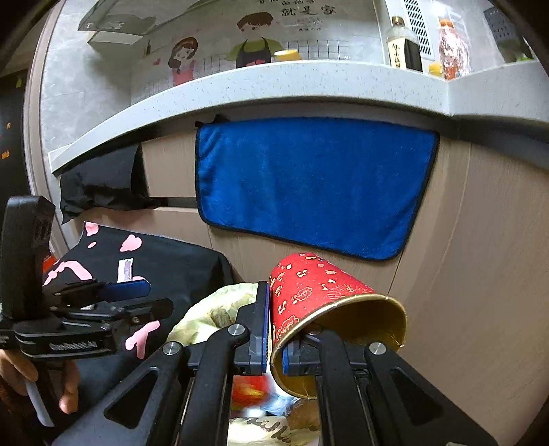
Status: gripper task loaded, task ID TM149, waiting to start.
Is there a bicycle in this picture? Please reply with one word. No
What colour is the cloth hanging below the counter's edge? The hanging cloth is blue with a dark border.
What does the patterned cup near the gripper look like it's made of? It seems to be made of paper.
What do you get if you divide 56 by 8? Dividing 56 by 8 gives 7.
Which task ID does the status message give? The task ID is TM149.
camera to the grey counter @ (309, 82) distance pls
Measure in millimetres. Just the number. 215
